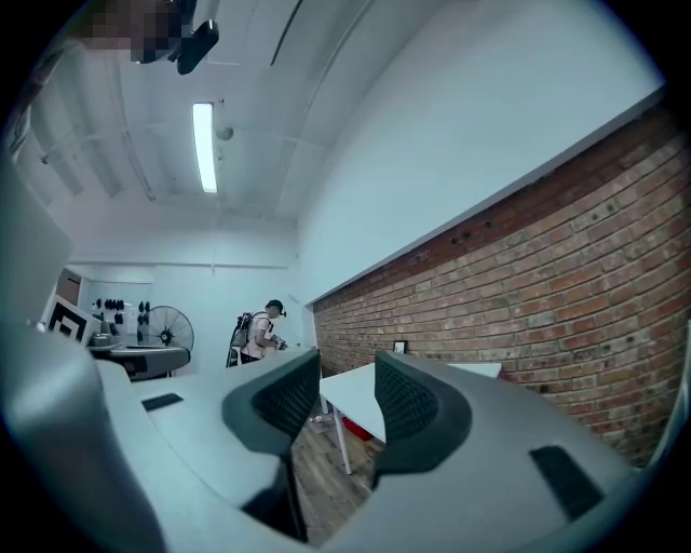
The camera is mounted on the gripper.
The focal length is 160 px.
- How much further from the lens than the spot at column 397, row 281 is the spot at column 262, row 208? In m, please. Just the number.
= 1.63
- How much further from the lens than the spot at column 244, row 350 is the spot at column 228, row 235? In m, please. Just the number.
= 0.95
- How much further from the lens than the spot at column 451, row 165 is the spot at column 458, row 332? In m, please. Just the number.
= 0.11
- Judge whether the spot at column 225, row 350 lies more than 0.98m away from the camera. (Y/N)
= Y
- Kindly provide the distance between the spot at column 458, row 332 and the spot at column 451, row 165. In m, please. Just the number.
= 0.80
